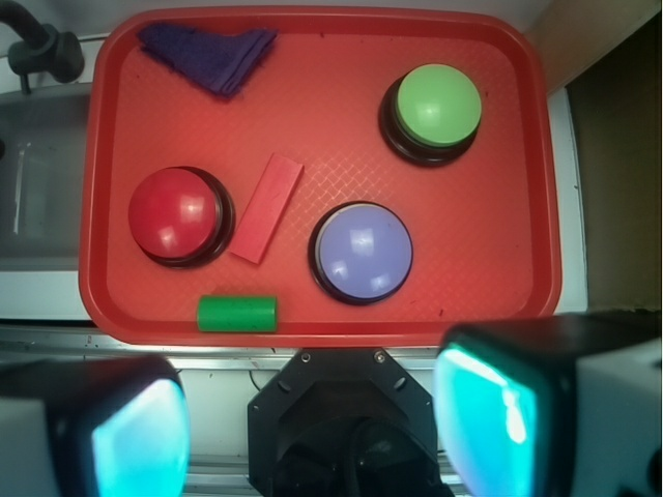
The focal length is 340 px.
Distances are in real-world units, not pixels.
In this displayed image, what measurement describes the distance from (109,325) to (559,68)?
1.464 ft

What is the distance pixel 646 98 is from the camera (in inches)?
9.43

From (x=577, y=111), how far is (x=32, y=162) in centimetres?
52.5

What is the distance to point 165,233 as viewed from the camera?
0.837ft

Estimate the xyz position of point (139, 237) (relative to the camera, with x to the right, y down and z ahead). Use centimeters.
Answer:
(-13.5, -1.2, 26.0)

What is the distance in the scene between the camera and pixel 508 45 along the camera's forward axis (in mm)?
311

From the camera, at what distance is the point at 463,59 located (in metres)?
0.318

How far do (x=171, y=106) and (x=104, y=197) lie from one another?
0.101 m

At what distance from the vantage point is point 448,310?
11.72 inches

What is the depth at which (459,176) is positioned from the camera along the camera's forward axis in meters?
0.308

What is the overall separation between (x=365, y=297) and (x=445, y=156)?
0.465 ft

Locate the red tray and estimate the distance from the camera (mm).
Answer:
(518, 206), 308 mm

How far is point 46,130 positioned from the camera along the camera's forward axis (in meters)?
0.298

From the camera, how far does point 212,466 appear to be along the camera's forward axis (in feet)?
0.922

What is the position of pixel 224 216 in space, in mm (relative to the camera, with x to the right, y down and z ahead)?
(-73, -30, 277)
